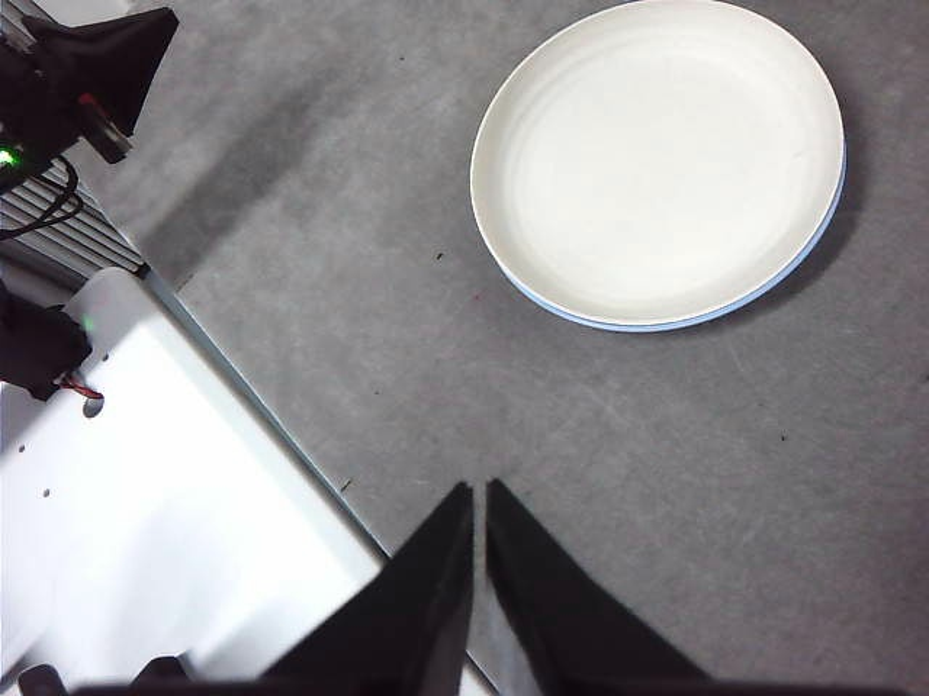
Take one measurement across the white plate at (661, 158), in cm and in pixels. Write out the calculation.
Actual size: about 20.6 cm
Edges: (471, 166), (845, 166)
Size in the image = 845 - 471 = 374 px
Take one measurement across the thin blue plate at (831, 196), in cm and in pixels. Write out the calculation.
Actual size: about 20.6 cm
Edges: (471, 166), (845, 166)
Size in the image = 845 - 471 = 374 px
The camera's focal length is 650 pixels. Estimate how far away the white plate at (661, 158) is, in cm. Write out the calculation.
Depth = focal length * actual size / size in the image = 650 * 20.6 / 374 = 35.8 cm
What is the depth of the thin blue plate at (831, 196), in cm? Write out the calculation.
Depth = focal length * actual size / size in the image = 650 * 20.6 / 374 = 35.8 cm
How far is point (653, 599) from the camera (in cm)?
31.8
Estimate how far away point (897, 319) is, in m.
0.325
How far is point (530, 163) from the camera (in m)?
0.422
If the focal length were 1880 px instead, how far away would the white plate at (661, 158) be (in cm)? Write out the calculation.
Depth = focal length * actual size / size in the image = 1880 * 20.6 / 374 = 103.6 cm
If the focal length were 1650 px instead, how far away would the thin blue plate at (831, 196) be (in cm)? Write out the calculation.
Depth = focal length * actual size / size in the image = 1650 * 20.6 / 374 = 90.9 cm
